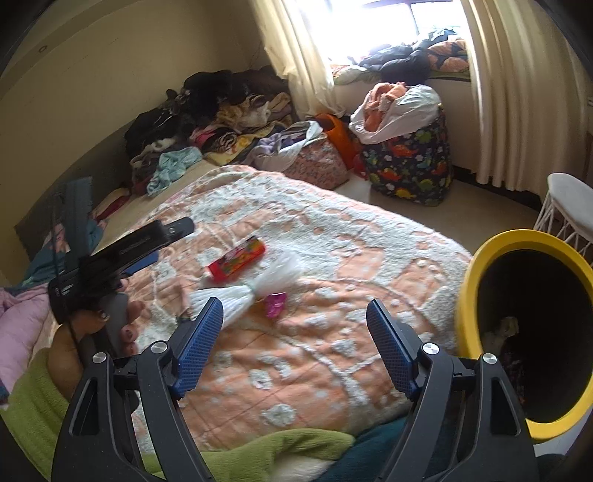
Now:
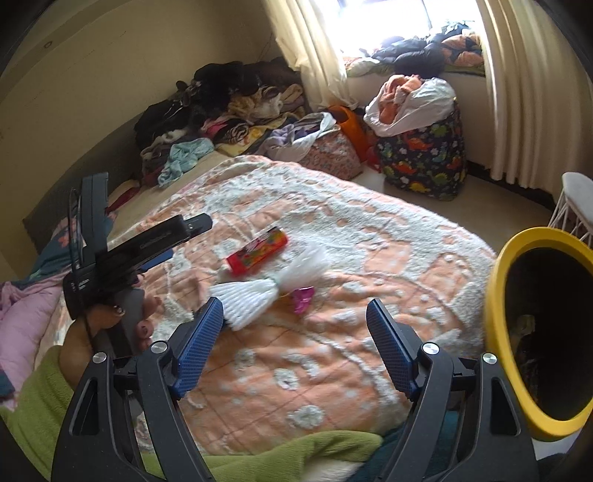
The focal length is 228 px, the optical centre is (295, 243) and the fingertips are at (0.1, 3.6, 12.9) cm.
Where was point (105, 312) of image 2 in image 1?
[89, 317]
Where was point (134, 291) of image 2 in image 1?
[118, 295]
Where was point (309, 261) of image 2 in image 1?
[283, 268]
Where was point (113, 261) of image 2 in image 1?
[95, 265]
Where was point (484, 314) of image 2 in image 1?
[457, 317]
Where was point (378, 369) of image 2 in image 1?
[348, 371]
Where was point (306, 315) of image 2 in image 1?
[279, 319]
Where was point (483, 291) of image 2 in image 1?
[457, 295]
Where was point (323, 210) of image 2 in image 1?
[301, 218]
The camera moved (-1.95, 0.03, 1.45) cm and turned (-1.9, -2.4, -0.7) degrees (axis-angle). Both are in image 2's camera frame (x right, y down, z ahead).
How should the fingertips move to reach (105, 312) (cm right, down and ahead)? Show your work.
In image 1: (89, 317)
Lens distortion: too large to triangulate
Estimated depth ≈ 13.2 cm
Right of the camera ≈ -15.7 cm
Down from the camera ≈ 5.7 cm
Offset = (right, down, depth) − fingertips = (-15.7, 5.7, 13.2) − (0.1, 3.6, 12.9) = (-15.8, 2.1, 0.3) cm
Between the fingers? no
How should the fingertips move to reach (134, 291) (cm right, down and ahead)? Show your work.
In image 1: (118, 295)
Lens distortion: too large to triangulate
Estimated depth ≈ 16.4 cm
Right of the camera ≈ -14.4 cm
Down from the camera ≈ 4.3 cm
Offset = (right, down, depth) − fingertips = (-14.4, 4.3, 16.4) − (0.1, 3.6, 12.9) = (-14.5, 0.7, 3.5) cm
Between the fingers? no
